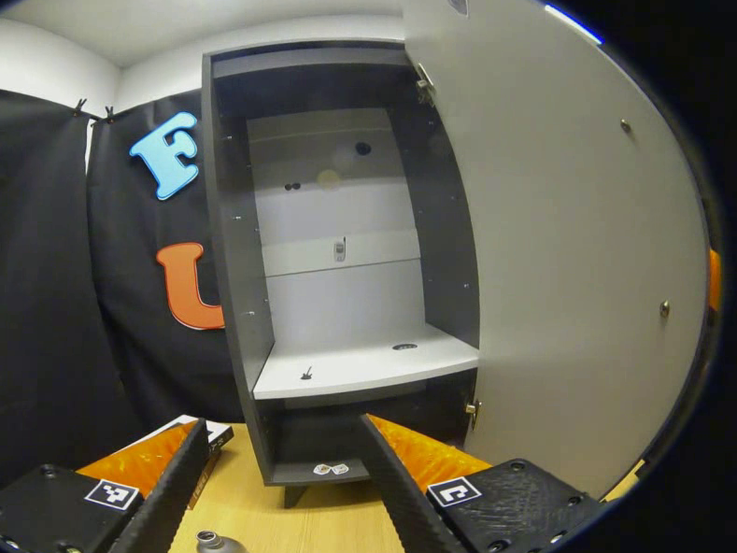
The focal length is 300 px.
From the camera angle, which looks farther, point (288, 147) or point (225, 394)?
point (225, 394)

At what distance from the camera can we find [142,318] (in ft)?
2.274

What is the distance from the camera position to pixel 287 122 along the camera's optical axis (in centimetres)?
59.1

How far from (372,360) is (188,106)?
1.099 m

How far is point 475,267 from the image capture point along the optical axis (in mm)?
420

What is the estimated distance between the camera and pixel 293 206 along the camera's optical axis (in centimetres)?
59.9

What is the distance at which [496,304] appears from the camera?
0.358m

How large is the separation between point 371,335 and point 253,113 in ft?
1.970

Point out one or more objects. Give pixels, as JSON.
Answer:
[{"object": "flat box", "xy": [214, 435]}, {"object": "cabinet", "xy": [239, 261]}, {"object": "wooden table", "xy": [329, 531]}]

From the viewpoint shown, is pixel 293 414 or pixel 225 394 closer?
pixel 293 414

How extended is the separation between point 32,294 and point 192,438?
822 mm

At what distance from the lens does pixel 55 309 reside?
1.525 ft

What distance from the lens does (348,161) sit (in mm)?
617

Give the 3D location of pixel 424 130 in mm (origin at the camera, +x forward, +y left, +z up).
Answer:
(477, -118, 295)

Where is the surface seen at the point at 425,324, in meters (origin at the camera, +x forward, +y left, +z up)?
(0.634, -0.127, -0.115)

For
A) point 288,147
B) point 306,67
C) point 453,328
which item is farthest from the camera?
point 288,147

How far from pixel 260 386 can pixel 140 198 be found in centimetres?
82.1

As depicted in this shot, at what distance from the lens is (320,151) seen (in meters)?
0.607
